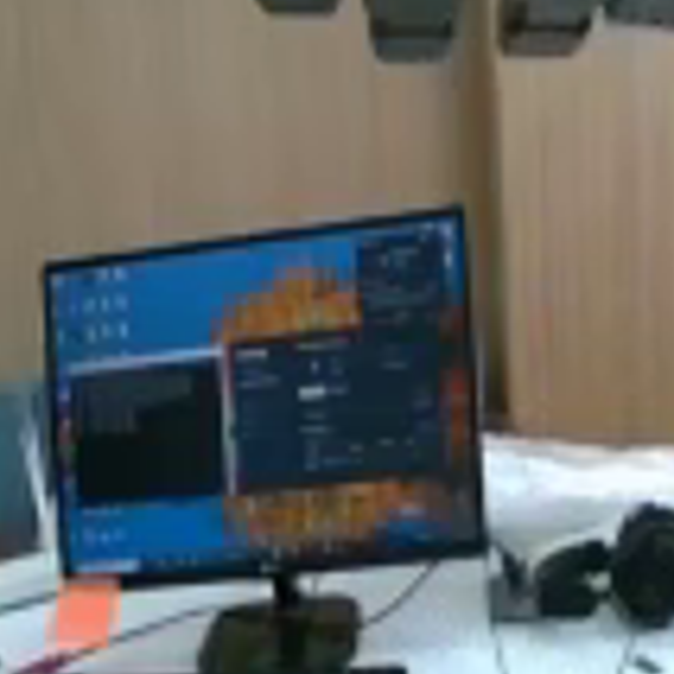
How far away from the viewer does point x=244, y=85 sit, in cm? ~276 cm
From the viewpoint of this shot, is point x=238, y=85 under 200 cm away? no
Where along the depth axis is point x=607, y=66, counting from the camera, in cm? ~259 cm
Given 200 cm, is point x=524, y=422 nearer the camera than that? no
